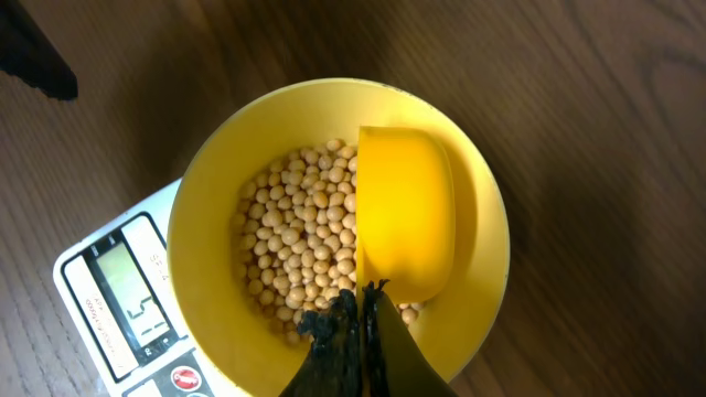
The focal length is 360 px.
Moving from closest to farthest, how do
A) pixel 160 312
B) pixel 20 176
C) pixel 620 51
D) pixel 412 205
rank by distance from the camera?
1. pixel 412 205
2. pixel 160 312
3. pixel 20 176
4. pixel 620 51

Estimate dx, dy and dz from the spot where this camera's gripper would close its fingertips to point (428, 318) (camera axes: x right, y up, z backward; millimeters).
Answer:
(32, -15, -50)

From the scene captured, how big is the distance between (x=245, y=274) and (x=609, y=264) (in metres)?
0.207

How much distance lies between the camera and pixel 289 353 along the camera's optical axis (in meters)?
0.145

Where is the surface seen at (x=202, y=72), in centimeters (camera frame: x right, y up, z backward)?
(-9.2, 7.8, -22.3)

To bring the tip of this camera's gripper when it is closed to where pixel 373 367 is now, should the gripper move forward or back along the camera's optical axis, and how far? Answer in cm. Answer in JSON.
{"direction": "back", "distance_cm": 3.1}

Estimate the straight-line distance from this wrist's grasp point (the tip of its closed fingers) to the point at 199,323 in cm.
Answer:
5.7

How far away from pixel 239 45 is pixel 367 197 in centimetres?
16.5

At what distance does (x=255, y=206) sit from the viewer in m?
0.155

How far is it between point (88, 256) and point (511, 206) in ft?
0.773

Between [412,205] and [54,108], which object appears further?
[54,108]

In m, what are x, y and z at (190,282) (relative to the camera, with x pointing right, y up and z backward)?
(-0.056, -0.030, -0.124)

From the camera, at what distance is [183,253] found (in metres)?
0.124

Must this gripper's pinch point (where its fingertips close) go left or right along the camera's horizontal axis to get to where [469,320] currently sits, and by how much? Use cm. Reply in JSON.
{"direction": "right", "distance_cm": 4.3}

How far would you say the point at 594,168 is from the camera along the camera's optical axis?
222 millimetres

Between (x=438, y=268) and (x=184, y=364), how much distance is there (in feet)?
0.447

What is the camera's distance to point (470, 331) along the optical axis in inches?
4.86

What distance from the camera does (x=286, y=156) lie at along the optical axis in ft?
0.525

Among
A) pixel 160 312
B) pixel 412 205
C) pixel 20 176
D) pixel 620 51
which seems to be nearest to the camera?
pixel 412 205

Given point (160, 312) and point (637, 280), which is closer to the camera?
point (160, 312)

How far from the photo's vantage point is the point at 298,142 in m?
0.158

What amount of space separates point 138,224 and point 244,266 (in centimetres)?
7.6

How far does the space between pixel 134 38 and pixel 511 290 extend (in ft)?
0.913

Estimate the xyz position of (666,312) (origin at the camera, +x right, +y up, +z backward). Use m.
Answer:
(0.185, -0.068, -0.207)

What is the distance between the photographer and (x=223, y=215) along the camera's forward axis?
0.474 feet

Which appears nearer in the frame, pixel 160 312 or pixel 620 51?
pixel 160 312

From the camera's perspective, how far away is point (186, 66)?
22.3 cm
